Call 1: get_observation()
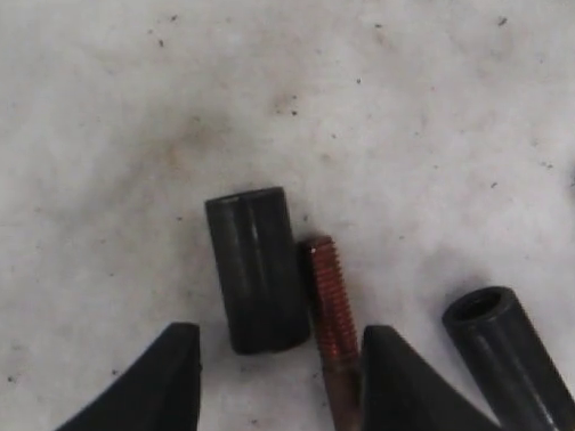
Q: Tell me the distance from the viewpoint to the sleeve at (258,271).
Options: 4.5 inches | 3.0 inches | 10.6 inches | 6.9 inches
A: 4.5 inches
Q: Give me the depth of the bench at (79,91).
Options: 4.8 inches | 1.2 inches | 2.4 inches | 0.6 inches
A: 4.8 inches
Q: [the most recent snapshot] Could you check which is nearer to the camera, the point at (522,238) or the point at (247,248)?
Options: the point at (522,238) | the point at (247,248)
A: the point at (247,248)
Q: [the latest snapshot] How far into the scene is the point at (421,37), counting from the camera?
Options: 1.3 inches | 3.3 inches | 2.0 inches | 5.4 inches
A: 5.4 inches
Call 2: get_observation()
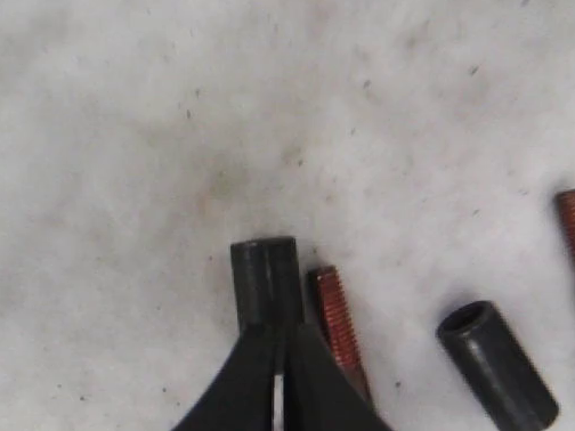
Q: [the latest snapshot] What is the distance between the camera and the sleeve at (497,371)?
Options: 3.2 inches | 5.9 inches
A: 5.9 inches
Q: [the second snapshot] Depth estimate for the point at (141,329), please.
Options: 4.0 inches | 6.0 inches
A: 6.0 inches
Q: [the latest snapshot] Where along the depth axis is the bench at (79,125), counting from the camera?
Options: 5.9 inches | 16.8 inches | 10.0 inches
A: 5.9 inches
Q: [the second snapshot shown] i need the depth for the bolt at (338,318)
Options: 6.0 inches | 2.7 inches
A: 6.0 inches
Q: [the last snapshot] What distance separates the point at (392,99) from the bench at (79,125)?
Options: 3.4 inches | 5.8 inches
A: 3.4 inches
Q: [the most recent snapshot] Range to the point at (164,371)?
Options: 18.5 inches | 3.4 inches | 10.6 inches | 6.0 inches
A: 6.0 inches
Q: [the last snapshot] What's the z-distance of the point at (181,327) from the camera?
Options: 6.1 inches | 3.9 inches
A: 6.1 inches
